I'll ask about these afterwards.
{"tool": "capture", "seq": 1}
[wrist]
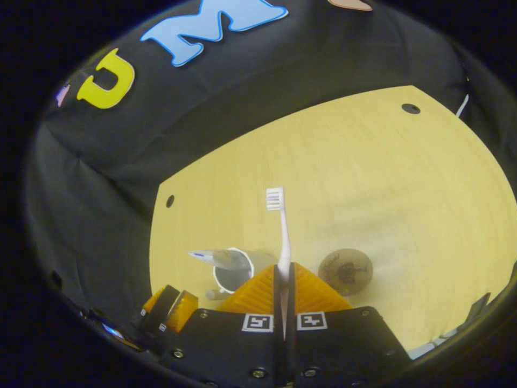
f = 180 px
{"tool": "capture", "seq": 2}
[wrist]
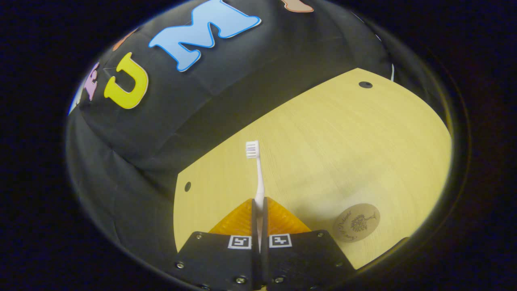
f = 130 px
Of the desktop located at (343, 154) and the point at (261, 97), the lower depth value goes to the desktop located at (343, 154).
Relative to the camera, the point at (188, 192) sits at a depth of 0.506 m.
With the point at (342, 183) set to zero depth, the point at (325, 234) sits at -0.163 m.
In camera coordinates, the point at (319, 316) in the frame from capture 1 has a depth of 0.059 m.
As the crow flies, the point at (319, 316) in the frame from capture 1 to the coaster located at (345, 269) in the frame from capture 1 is 0.231 m.
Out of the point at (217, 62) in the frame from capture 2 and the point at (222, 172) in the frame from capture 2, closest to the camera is the point at (217, 62) in the frame from capture 2.
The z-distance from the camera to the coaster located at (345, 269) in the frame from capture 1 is 0.241 m.
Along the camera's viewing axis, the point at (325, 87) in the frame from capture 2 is 0.427 m out.
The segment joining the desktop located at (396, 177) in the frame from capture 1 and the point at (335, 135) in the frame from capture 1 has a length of 0.201 m.
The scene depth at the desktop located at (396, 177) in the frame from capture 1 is 0.259 m.
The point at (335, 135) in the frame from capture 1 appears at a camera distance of 0.387 m.
